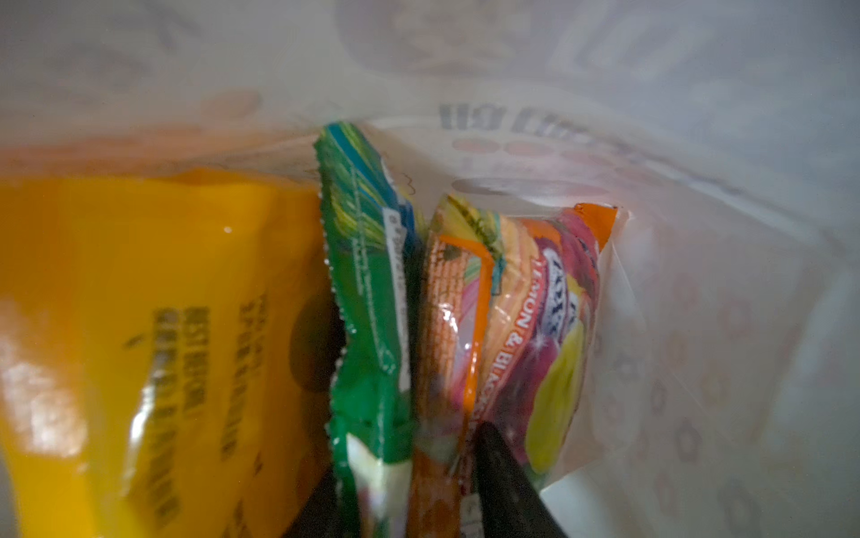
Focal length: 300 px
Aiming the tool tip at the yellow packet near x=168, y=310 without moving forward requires four centimetres left and six centimetres up.
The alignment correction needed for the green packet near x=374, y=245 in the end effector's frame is one centimetre left and six centimetres up.
